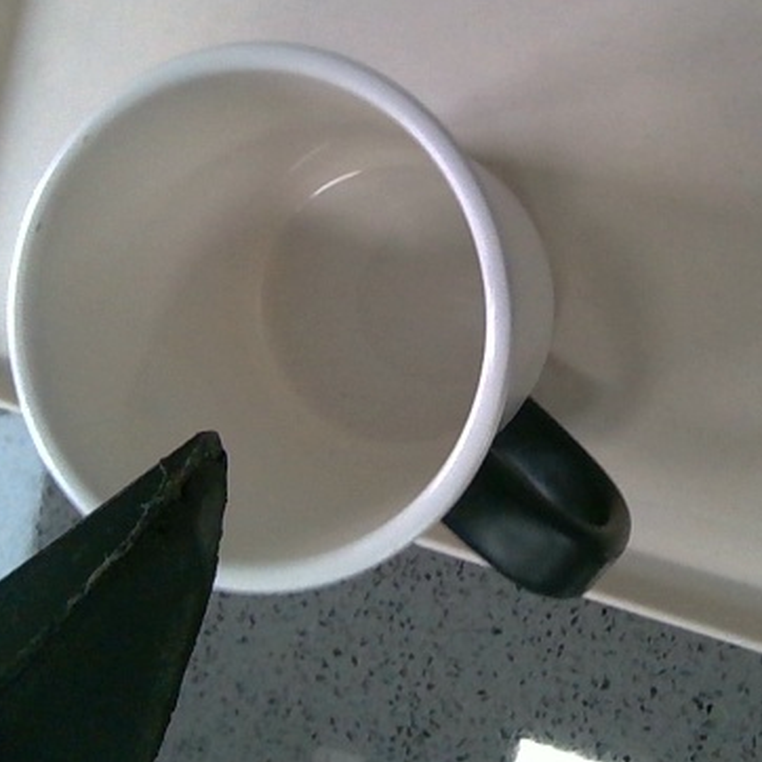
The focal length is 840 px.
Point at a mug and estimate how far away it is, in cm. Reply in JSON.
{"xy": [268, 257], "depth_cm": 23.4}
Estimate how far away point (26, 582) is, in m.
0.072
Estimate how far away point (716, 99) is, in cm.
21.7
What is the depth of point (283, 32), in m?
0.240
